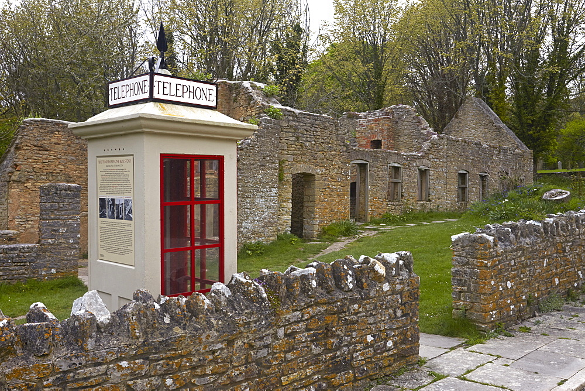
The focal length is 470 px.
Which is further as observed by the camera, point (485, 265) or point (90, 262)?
point (485, 265)

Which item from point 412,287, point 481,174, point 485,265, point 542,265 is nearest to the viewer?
point 412,287

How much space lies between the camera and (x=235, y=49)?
24.8 meters

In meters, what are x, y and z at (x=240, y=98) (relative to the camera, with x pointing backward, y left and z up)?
(-14.92, 1.64, 3.08)

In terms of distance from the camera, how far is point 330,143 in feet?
50.6

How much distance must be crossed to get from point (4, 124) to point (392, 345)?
70.4 feet

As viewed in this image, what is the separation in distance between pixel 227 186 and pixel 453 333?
160 inches

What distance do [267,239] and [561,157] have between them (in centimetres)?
3910

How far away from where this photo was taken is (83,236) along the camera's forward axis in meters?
14.4

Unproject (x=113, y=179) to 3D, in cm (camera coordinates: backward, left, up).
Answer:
(-390, 148, 13)

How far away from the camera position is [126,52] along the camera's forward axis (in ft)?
80.0

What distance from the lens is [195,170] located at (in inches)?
161

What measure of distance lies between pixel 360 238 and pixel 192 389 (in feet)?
37.5

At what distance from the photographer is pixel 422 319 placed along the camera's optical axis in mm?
6895

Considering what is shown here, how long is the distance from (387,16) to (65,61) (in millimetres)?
22093

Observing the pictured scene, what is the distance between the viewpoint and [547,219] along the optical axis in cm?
803

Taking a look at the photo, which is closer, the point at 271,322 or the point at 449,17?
the point at 271,322

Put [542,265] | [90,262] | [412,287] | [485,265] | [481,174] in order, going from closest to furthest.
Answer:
[90,262] < [412,287] < [485,265] < [542,265] < [481,174]

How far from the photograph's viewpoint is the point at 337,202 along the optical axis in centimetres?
1573

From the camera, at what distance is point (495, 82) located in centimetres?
2858

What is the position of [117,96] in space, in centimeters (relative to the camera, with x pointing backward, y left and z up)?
(-413, 153, 87)

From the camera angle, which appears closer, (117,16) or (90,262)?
(90,262)

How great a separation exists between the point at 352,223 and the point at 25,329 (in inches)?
534
